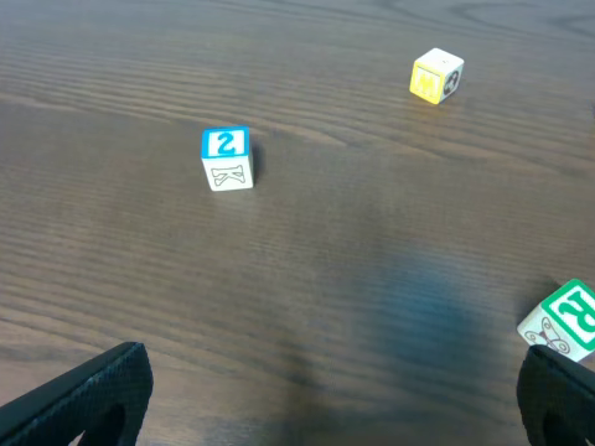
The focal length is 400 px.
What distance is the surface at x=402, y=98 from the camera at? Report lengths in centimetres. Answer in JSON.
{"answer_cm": 33.9}
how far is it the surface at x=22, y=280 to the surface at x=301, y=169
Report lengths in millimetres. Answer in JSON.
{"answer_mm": 183}
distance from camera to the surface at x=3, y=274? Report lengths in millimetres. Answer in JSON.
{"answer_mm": 248}
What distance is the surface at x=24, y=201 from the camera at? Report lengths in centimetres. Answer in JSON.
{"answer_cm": 28.3}
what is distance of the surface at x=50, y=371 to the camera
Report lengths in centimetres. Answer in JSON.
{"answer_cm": 21.2}
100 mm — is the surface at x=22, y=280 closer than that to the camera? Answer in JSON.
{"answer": false}
